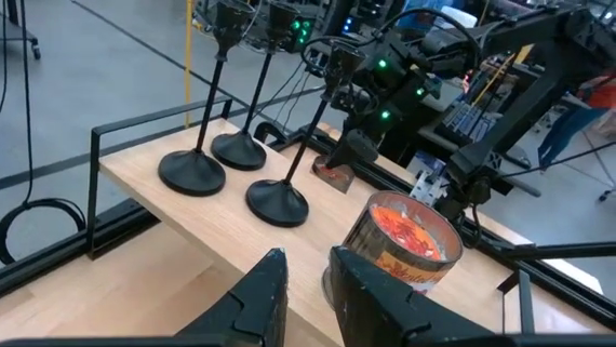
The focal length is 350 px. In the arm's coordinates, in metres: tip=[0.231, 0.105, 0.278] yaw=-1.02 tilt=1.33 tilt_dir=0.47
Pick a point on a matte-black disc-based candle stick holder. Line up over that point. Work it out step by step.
Matte-black disc-based candle stick holder: pixel (191, 173)
Spot straight below the gripper: below the picture
Error right in the picture ≈ -0.055 m
Error up in the picture ≈ 0.216 m
Picture right, in the arm's axes = (cos(yaw), sin(yaw)) = (cos(-1.02), sin(-1.02)) = (0.523, -0.852)
Picture up, in the arm's axes = (-sin(yaw), cos(yaw)) = (0.852, 0.523)
Move = error right × picture right + error up × picture up = -0.055 × (0.523, -0.852) + 0.216 × (0.852, 0.523) = (0.155, 0.160) m
New position = tip + move = (0.231, 0.105) + (0.155, 0.160) = (0.386, 0.265) m
Distance to move = √(0.155² + 0.160²) = 0.223 m
Lined up already (within 0.02 m)? 0.223 ≥ 0.02, so no
